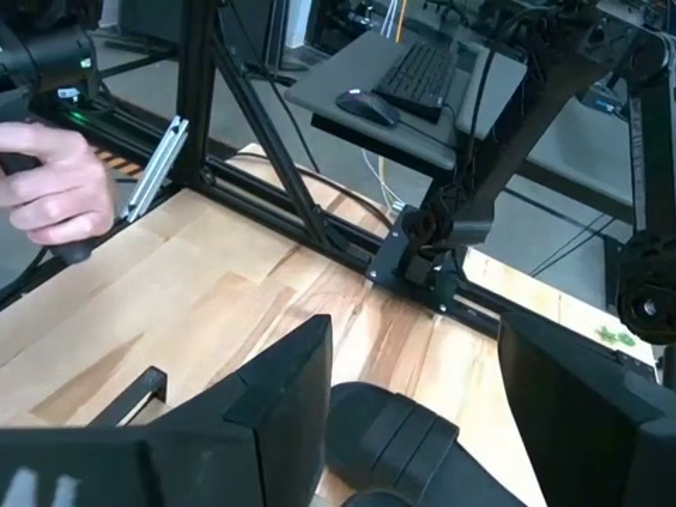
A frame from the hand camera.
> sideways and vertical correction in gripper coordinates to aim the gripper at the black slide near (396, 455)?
right by 0.5 centimeters; down by 25.3 centimeters
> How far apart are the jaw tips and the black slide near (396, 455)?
around 33.5 centimeters
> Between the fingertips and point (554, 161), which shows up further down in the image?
the fingertips
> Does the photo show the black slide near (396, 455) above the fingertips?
no
